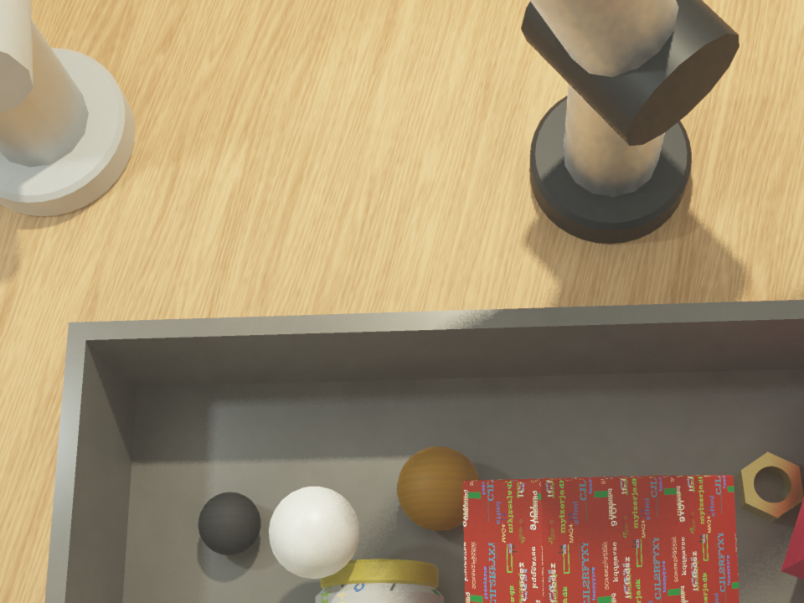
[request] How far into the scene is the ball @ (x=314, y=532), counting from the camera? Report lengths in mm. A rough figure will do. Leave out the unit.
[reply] 772
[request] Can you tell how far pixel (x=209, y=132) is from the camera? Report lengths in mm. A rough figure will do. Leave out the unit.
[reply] 1003
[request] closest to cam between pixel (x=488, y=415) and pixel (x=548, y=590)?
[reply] pixel (x=548, y=590)
